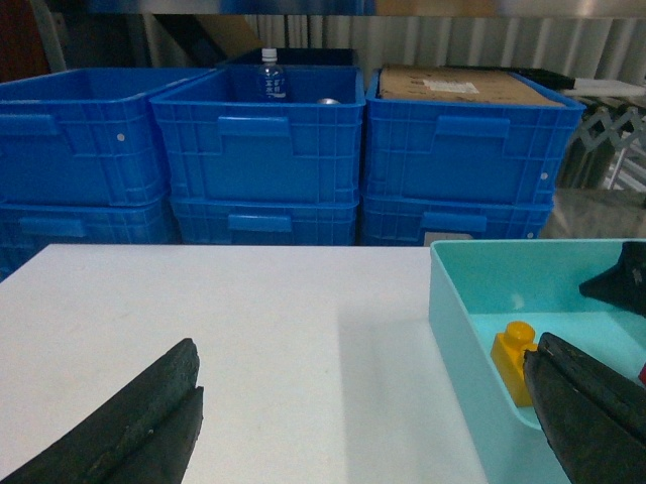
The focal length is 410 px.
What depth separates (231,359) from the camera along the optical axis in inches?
17.29

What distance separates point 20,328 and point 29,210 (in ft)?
0.788

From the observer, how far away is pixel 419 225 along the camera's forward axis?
702 millimetres

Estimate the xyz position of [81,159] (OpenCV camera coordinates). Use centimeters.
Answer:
(-36.6, -13.8, 59.4)

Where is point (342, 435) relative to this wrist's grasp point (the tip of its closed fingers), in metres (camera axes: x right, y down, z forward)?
(0.000, 0.137, 0.259)

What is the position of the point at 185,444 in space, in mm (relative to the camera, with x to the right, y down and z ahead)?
(-33, 43, 93)

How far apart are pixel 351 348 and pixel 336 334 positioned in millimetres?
29

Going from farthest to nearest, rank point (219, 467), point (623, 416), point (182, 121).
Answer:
point (182, 121) → point (219, 467) → point (623, 416)

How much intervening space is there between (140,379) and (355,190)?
59.8 cm

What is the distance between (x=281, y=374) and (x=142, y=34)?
1.134 m

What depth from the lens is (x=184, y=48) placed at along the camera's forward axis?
1.304 m

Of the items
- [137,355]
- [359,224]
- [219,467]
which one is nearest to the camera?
[219,467]

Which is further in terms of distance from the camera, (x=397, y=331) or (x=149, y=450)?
(x=397, y=331)

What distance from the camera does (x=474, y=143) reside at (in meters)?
0.627

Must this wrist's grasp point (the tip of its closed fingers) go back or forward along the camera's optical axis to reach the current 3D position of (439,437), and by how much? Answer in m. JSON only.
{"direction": "forward", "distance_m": 0.257}

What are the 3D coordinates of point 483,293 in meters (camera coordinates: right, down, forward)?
(0.180, 0.048, 0.488)

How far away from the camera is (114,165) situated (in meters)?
0.597

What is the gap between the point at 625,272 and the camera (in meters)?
0.354

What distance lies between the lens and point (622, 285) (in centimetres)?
35.6

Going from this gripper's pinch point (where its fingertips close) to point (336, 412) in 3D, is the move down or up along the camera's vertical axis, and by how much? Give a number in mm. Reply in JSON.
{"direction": "down", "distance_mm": 126}

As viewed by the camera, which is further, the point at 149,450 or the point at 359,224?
the point at 359,224

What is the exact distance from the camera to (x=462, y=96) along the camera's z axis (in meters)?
0.702

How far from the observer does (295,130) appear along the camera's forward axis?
23.48 inches

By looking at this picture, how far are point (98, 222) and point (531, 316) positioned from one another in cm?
63.7

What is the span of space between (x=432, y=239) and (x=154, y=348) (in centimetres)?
47.3

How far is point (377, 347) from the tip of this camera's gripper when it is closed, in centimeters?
36.6

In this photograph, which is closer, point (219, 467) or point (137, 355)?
point (219, 467)
